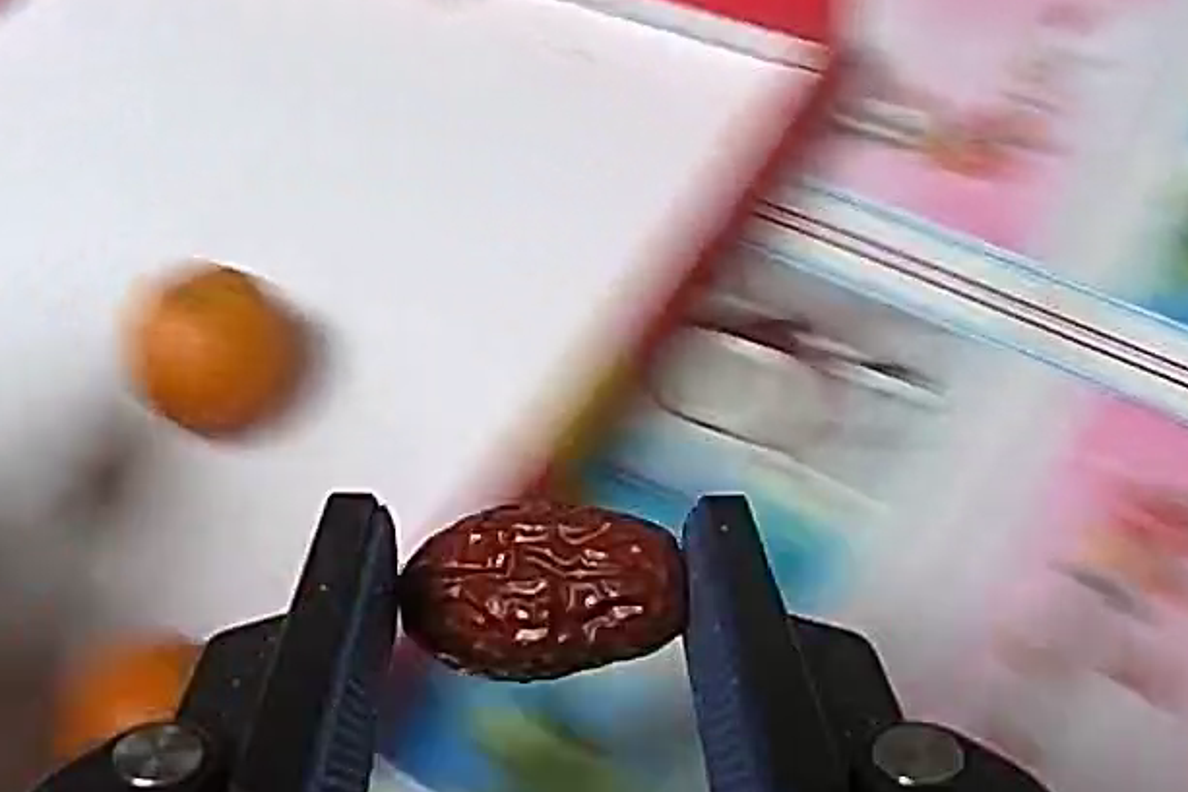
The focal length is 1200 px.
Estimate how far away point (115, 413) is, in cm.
23.3
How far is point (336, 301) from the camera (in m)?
0.245
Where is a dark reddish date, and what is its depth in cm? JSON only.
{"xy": [524, 591], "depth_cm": 11.4}
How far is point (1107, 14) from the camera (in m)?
0.270
